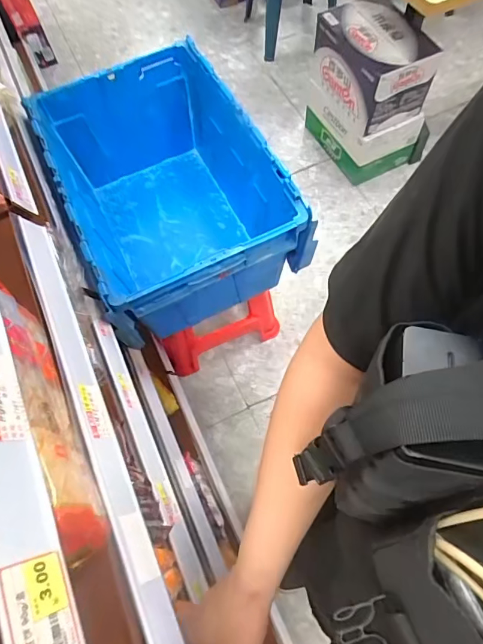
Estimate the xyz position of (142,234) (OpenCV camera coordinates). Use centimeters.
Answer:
(-26.6, -23.5, 116.6)

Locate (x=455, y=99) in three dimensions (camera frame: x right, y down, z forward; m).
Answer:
(0.961, -1.002, 1.948)

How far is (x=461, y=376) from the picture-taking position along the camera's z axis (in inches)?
7.94

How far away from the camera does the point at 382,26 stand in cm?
147.4

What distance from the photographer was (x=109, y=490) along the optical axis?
43.0cm

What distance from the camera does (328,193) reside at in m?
1.843

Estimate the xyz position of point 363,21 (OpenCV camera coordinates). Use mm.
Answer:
(412, -1016, 1463)

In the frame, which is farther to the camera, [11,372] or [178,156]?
[178,156]

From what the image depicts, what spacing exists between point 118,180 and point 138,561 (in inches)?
42.09

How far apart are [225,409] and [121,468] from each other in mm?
985

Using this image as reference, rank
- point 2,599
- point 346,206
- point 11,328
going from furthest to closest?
point 346,206 → point 11,328 → point 2,599

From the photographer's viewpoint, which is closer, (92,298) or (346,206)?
(92,298)

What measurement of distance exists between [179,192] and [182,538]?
0.899 metres

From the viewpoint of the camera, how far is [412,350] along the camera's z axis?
22.5 centimetres

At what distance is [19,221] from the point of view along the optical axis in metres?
0.571

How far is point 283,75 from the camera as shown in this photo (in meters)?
2.060

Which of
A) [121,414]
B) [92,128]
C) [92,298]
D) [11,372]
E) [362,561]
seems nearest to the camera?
[11,372]

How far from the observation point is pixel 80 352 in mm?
514

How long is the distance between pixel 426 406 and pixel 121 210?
3.779 ft

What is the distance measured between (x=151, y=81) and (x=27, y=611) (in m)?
1.145

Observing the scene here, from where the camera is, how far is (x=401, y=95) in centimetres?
147.8

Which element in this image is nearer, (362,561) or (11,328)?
(362,561)

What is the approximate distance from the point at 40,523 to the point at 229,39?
2631 millimetres
